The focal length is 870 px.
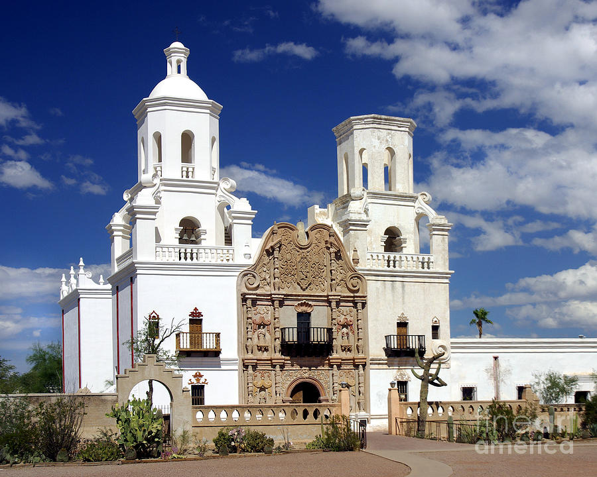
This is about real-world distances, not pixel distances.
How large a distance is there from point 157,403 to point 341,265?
35.3 ft

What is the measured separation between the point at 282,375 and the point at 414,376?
645 centimetres

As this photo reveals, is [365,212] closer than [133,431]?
No

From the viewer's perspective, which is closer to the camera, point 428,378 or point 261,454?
point 261,454

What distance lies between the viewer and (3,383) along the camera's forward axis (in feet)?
111

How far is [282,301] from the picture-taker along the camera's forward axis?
39188 mm

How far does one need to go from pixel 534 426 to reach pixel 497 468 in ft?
35.3

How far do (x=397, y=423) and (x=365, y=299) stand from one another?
6.32 meters

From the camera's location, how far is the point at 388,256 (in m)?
42.0

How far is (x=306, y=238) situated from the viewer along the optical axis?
40719 mm

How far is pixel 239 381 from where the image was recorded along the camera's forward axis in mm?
37844

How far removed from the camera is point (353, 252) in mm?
41000

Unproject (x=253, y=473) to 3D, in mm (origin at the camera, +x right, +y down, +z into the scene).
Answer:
(-1298, 6719, 24953)

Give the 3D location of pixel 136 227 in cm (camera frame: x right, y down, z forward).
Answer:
(-695, -47, 3741)

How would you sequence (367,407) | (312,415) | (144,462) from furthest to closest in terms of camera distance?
(367,407) → (312,415) → (144,462)

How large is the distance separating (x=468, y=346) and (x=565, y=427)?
7.65 metres

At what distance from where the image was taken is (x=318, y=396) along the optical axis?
39438 mm

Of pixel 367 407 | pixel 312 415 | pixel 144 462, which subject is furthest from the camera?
pixel 367 407

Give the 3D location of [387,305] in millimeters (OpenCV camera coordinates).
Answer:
(4164, 3166, 41062)

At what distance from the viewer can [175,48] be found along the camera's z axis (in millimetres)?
43625

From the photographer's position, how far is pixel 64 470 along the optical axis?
26.4m

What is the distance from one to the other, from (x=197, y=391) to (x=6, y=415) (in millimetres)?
9454

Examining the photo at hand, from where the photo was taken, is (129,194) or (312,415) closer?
(312,415)
